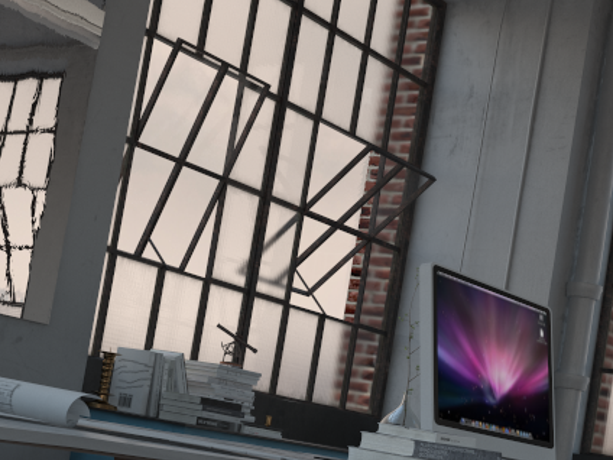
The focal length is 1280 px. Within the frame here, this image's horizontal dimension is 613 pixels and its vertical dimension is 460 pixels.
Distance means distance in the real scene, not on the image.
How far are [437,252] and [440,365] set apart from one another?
3.47 meters

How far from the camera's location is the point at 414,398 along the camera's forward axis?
6694mm

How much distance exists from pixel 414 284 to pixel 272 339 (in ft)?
3.68

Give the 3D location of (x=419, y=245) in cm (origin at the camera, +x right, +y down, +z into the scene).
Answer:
(59, 8, 688)

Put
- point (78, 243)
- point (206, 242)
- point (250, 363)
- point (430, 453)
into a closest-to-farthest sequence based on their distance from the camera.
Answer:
point (430, 453) → point (78, 243) → point (250, 363) → point (206, 242)

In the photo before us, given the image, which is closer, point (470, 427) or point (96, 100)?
point (470, 427)

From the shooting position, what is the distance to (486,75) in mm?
6893

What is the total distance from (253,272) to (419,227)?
1.37 metres

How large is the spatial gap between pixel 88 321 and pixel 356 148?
33480mm

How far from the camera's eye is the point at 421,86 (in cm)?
702

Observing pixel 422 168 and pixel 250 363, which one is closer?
pixel 250 363

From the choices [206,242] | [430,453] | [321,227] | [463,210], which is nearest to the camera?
[430,453]

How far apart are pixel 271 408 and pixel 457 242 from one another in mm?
1548

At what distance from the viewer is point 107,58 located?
461 cm

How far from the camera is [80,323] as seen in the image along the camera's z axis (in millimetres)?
4533

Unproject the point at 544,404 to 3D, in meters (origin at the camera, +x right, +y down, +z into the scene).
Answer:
(0.69, 0.51, 3.83)

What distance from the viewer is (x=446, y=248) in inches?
267

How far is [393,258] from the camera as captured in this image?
22.5ft

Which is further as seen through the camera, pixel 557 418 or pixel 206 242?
pixel 206 242

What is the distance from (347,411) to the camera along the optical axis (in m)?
6.29

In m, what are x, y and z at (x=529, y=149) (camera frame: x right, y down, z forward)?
(1.11, -0.40, 6.65)

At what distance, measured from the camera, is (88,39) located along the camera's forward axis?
4.50 meters

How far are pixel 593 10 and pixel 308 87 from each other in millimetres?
1539
